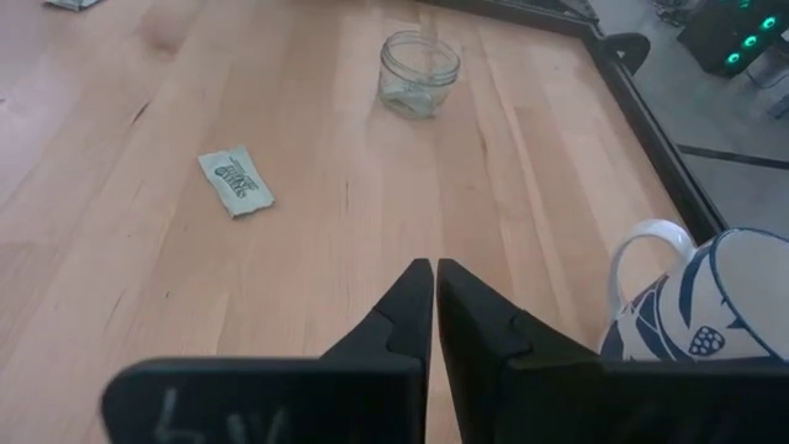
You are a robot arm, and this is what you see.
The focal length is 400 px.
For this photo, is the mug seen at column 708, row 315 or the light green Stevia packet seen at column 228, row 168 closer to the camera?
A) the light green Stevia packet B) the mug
B) the mug
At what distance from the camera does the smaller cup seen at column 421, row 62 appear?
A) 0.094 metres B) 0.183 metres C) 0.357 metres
C) 0.357 metres
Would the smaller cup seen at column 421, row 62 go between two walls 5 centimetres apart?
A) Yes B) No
B) No
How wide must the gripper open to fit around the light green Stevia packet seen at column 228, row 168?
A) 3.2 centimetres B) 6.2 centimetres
A) 3.2 centimetres
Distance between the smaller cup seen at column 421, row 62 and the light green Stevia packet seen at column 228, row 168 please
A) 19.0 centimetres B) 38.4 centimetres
A) 19.0 centimetres
